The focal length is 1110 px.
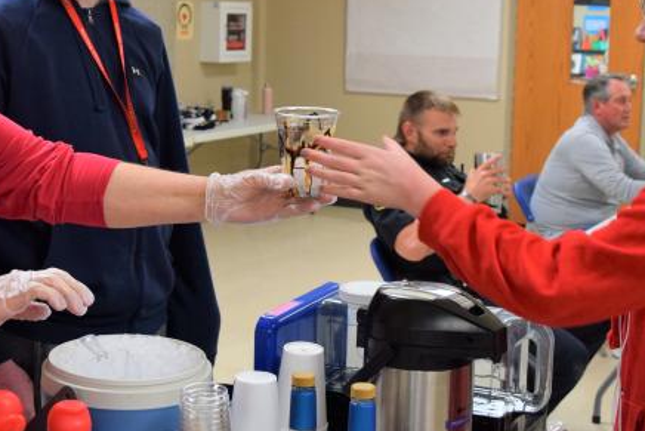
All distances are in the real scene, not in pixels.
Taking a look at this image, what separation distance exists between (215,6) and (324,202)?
7.23 meters

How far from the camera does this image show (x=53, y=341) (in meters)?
2.25

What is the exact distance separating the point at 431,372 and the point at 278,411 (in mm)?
220

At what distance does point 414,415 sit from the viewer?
1.59m

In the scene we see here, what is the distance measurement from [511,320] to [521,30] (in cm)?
681

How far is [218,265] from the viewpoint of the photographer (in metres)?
7.07

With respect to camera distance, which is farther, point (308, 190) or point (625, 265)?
point (308, 190)

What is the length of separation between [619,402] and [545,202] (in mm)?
3121

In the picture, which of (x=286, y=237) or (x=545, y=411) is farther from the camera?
(x=286, y=237)

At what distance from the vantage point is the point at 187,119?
8.20 metres

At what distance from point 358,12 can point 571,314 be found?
796 centimetres

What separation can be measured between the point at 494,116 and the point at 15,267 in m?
6.96

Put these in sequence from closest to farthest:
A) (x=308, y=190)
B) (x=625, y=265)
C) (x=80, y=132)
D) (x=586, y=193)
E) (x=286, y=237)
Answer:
(x=625, y=265) → (x=308, y=190) → (x=80, y=132) → (x=586, y=193) → (x=286, y=237)

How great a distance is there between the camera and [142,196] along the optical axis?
6.62 feet

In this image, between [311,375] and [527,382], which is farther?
[527,382]

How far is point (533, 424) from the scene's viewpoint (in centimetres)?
205

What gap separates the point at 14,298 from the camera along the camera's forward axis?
147 centimetres

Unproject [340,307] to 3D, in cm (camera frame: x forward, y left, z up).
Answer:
(196, -3, -16)

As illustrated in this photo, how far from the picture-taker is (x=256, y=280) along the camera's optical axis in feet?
22.0

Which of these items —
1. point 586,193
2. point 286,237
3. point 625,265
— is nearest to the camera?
point 625,265

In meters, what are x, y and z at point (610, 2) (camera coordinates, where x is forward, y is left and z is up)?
(8.38, -2.14, 1.59)

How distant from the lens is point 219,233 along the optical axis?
8.15m

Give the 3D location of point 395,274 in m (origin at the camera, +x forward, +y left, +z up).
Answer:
(3.85, -0.25, -0.20)
